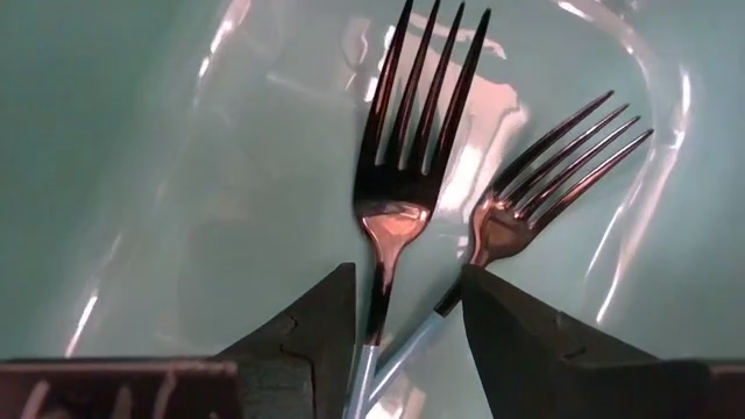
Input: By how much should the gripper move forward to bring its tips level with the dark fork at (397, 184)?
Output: 1.1 cm
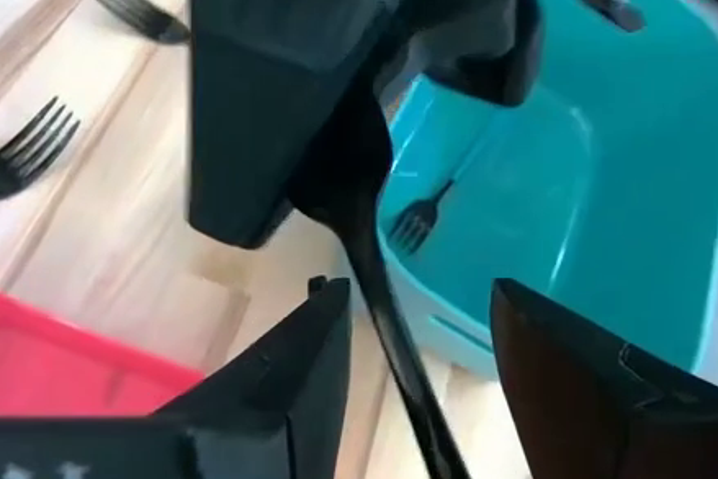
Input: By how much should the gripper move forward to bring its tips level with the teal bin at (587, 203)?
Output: 29.8 cm
